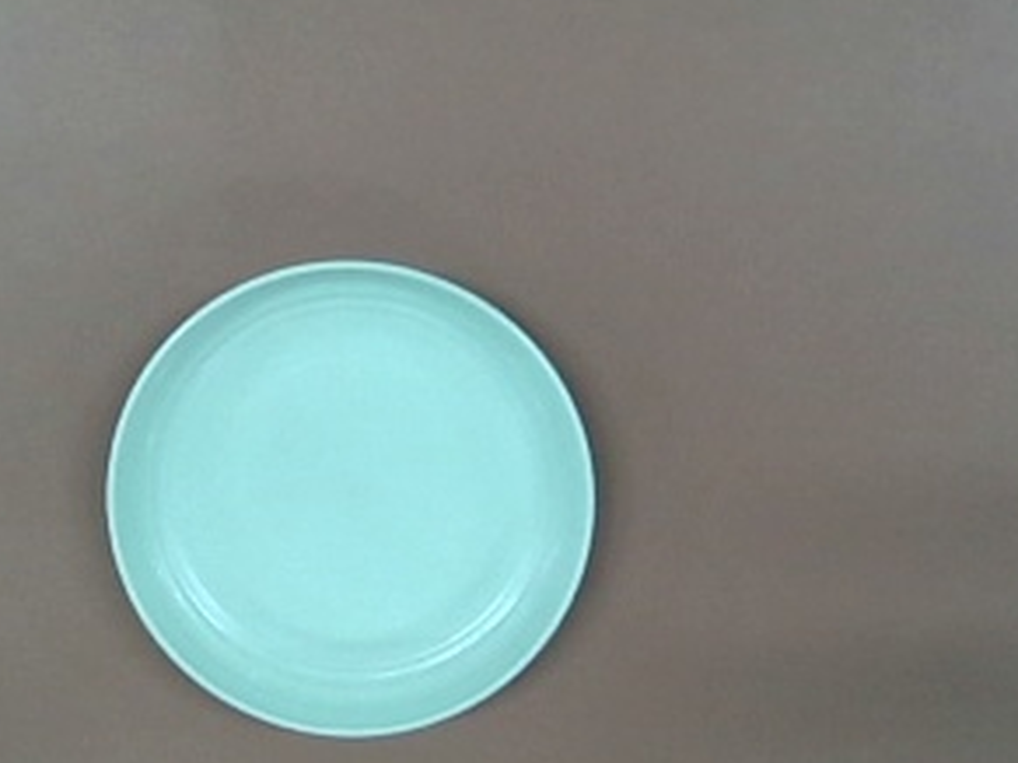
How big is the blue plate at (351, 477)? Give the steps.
Actual size ≈ 19.7 cm
Opposite edges: (110, 500), (592, 500)
Size in pixels = 592 - 110 = 482 px
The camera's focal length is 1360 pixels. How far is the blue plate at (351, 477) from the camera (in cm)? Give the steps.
Distance from the camera = focal length · actual size / size in pixels = 1360 · 19.7 / 482 = 55.6 cm
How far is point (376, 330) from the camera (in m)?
0.560
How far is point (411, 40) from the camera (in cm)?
54.7
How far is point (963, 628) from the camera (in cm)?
58.3
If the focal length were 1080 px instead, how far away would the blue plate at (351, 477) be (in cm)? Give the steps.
Distance from the camera = focal length · actual size / size in pixels = 1080 · 19.7 / 482 = 44.1 cm
